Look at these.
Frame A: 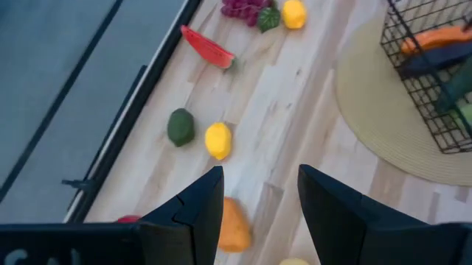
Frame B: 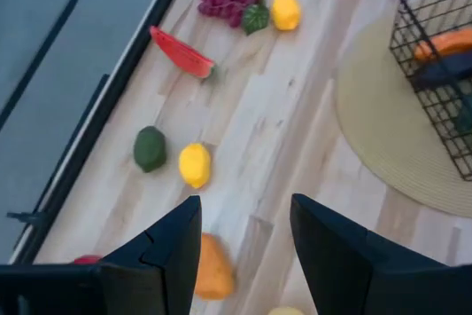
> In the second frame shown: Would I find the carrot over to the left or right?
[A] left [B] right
B
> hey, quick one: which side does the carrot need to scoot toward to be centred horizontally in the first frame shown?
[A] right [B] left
B
